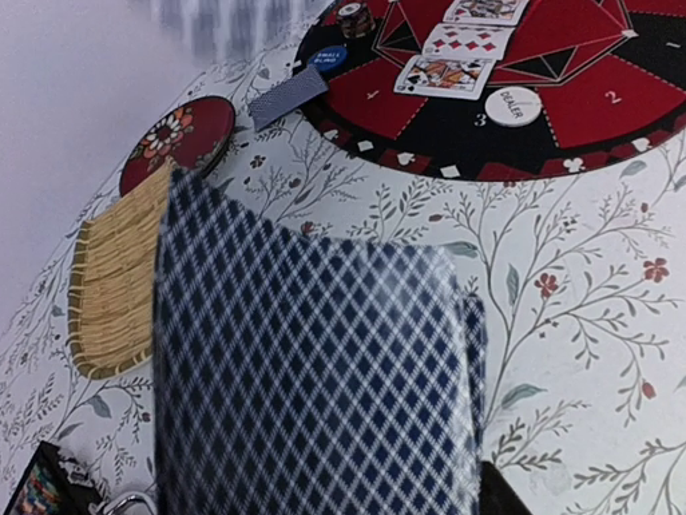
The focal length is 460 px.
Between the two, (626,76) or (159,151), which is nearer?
(626,76)

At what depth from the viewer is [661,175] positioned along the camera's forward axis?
0.870 ft

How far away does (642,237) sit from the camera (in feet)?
0.825

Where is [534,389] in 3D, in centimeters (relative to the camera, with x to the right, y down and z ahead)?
(10.7, 7.5, 23.5)

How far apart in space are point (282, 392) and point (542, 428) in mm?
212

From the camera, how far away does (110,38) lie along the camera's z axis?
46.6cm

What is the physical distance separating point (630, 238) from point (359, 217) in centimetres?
19.6

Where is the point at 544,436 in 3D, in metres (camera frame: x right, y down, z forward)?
(0.109, 0.099, 0.219)

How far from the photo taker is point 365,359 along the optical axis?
0.069 meters

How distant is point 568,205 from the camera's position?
28.3 centimetres

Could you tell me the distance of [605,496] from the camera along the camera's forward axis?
0.189 metres

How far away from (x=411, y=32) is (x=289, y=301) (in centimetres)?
46.5

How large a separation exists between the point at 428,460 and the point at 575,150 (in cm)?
30.4

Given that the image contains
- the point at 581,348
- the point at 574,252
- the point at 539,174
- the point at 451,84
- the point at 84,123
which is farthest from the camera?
the point at 84,123

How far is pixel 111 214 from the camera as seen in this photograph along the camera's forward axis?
43.1 centimetres

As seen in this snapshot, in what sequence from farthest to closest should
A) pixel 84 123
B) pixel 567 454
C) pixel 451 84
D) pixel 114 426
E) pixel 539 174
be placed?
pixel 84 123
pixel 451 84
pixel 114 426
pixel 539 174
pixel 567 454

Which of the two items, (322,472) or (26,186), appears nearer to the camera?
(322,472)

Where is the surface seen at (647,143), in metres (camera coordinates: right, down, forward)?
(0.226, -0.085, 0.279)

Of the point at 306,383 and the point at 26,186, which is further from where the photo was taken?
the point at 26,186

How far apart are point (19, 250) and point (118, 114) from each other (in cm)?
21.1

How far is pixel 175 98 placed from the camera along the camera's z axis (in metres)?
0.569

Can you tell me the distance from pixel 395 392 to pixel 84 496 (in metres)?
0.333

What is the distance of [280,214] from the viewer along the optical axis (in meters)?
0.377
